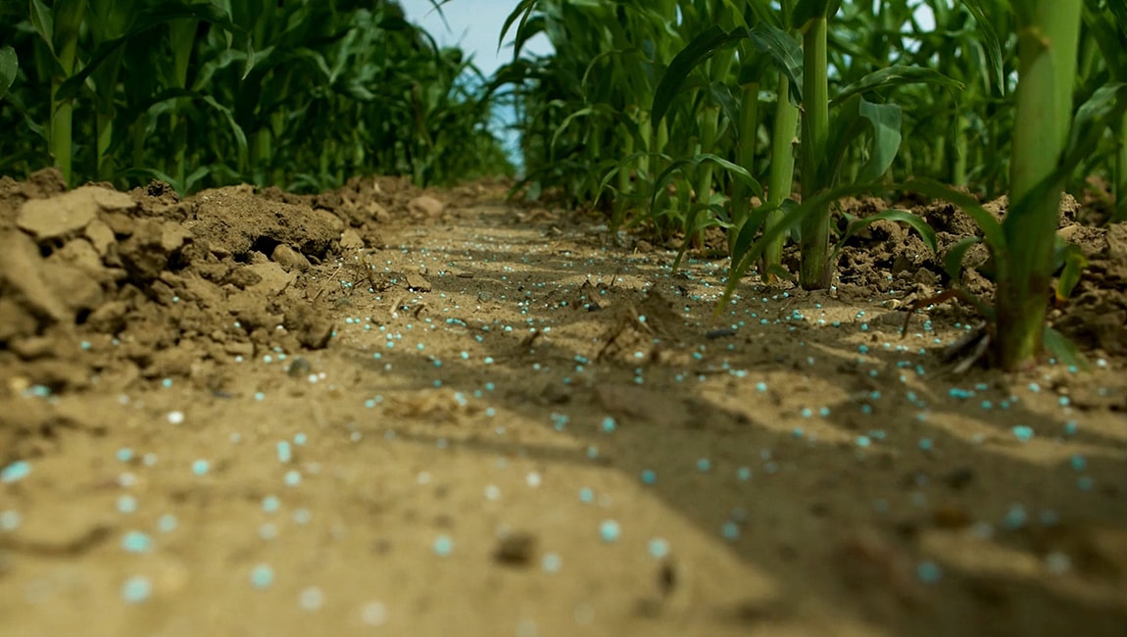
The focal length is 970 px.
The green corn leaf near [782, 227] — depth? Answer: That's 58.9 cm.
